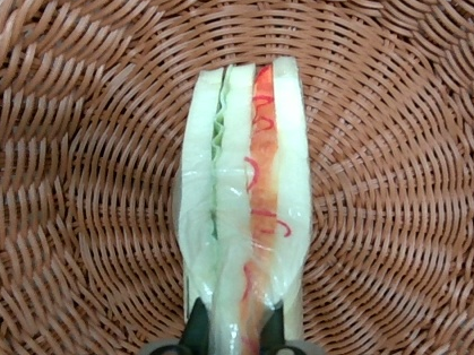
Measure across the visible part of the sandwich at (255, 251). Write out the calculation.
Real span ~ 4.5 cm
Endpoints: (181, 251), (307, 251)
Apparent span = 307 - 181 = 126 px
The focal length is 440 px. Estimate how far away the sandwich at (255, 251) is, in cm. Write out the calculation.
Distance = focal length * real span / apparent span = 440 * 4.5 / 126 = 15.7 cm
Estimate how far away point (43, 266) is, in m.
0.22
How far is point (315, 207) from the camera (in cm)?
23.5
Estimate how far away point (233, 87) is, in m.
0.19
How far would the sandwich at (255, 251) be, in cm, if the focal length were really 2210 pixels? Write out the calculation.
Distance = focal length * real span / apparent span = 2210 * 4.5 / 126 = 78.9 cm
